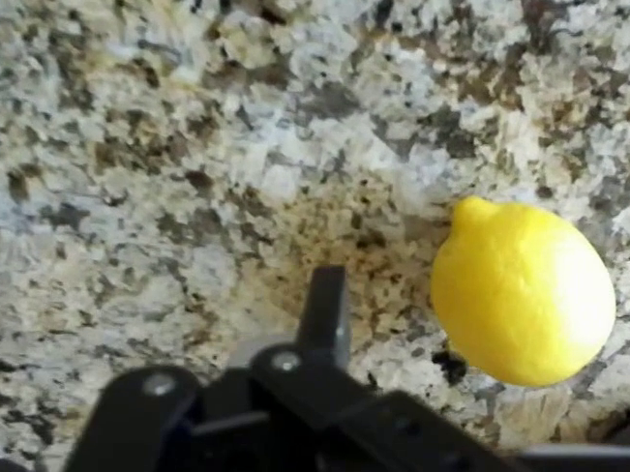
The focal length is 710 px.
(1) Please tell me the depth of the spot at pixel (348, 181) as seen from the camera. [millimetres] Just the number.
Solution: 253
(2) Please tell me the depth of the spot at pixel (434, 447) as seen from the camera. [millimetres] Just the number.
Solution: 87
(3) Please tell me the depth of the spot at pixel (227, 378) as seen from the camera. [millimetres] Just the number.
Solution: 122
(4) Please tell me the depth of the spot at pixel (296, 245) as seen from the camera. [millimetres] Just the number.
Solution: 267
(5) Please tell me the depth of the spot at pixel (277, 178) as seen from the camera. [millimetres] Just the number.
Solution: 254
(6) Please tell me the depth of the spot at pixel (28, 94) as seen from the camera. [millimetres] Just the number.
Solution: 245
